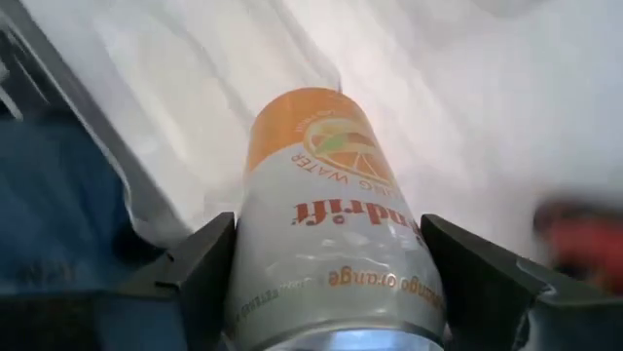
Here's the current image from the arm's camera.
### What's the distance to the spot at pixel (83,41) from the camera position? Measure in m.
0.311 meters

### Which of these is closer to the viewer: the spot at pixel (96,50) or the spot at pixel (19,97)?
The spot at pixel (19,97)

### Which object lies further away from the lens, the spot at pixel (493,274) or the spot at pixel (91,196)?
The spot at pixel (91,196)

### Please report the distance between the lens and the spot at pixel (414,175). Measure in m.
0.328 meters

